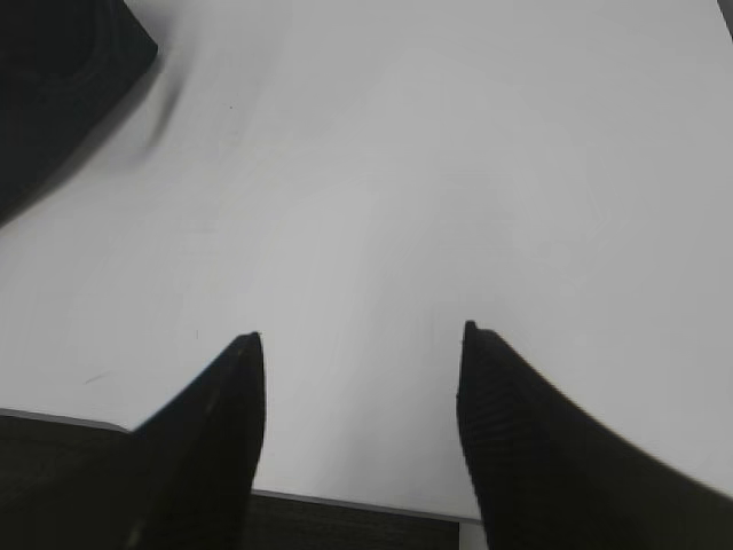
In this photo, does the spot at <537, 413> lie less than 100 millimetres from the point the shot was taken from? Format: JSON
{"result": true}
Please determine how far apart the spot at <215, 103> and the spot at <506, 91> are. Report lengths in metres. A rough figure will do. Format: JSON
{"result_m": 0.25}
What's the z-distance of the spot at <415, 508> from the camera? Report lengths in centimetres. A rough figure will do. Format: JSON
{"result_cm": 30}
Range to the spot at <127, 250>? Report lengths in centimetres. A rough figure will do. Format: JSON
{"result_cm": 39}
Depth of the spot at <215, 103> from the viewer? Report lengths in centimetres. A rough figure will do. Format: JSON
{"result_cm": 48}
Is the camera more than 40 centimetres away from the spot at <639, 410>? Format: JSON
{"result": false}
